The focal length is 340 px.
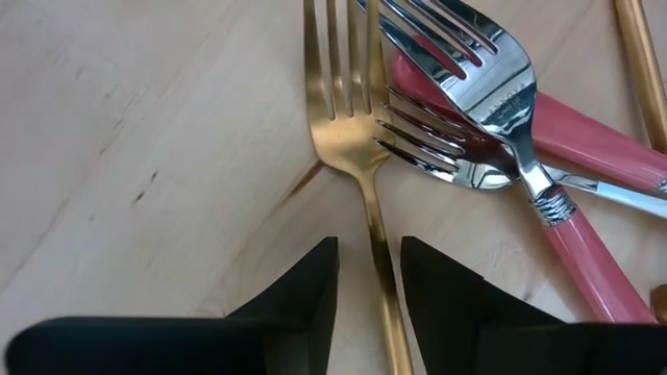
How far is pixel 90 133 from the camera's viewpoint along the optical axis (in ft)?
0.311

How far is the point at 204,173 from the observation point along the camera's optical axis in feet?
0.327

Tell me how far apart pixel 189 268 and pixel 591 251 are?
0.407ft

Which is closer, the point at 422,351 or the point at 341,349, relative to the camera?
the point at 422,351

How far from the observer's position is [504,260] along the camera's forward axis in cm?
11.4

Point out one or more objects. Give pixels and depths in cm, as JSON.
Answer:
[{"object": "gold fork", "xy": [369, 196], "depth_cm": 10.5}, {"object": "pink forks", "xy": [528, 158], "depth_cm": 9.7}]

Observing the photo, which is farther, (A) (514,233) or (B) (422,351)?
(A) (514,233)

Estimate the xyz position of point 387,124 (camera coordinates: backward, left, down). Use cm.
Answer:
(-10.3, -1.5, -2.0)

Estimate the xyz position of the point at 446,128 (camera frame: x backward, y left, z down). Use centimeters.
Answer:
(-10.4, -3.4, -1.9)

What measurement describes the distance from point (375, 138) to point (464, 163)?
0.092ft

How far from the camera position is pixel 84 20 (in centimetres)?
9.3

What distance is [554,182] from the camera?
0.336 feet

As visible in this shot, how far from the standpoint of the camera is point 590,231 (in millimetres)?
105

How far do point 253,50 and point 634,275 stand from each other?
15.2 cm

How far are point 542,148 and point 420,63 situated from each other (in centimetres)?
4.7

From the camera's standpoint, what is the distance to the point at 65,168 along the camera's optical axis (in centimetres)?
9.4

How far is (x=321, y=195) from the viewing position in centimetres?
10.5
